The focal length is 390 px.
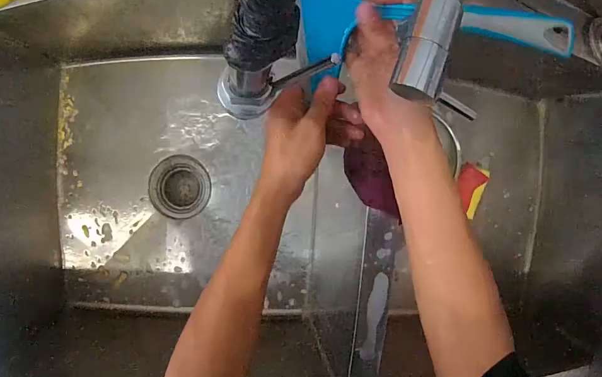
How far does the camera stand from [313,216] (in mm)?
713

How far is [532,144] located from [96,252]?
97.0cm

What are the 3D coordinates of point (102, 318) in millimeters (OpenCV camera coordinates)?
(-401, 256, 676)

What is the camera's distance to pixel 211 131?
2.247 ft

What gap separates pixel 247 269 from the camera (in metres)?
0.323

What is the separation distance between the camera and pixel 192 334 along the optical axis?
0.296 meters

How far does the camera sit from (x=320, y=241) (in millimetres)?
706

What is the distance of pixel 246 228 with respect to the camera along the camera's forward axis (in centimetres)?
33.0

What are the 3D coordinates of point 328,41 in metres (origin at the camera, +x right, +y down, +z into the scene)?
(0.028, -0.138, 0.345)

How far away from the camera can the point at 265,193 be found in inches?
13.43

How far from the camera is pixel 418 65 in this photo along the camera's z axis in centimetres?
19.3

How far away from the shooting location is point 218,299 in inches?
12.12

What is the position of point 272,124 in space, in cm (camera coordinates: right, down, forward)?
(-2.7, -6.1, 36.4)
